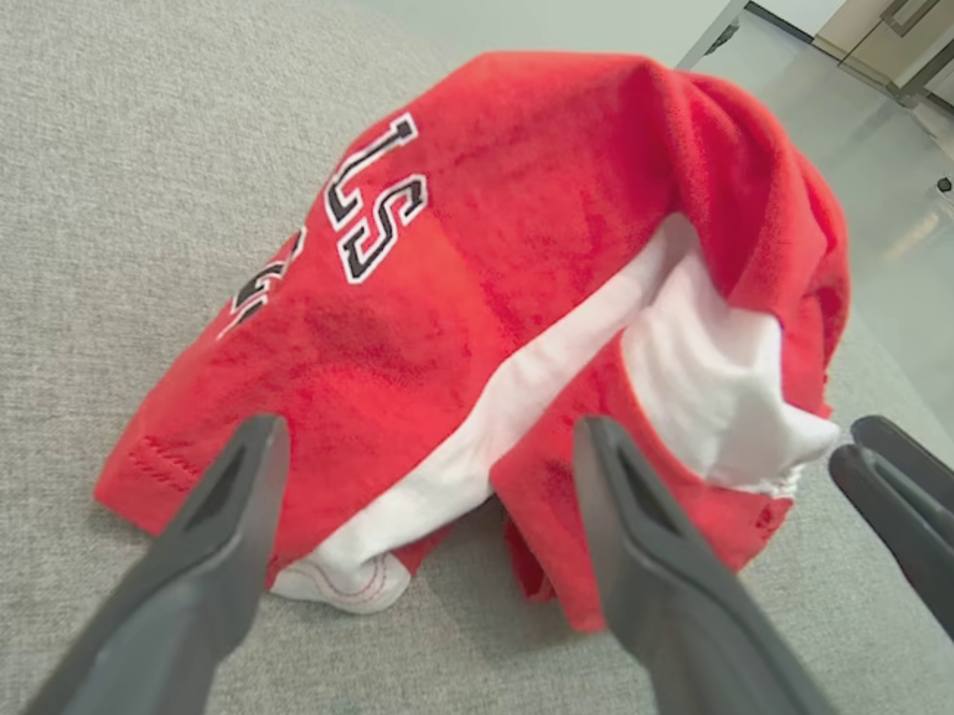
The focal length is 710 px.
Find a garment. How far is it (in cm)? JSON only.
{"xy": [559, 259], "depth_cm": 14.9}
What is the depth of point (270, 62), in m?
0.287
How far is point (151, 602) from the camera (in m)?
0.072
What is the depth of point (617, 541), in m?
0.081
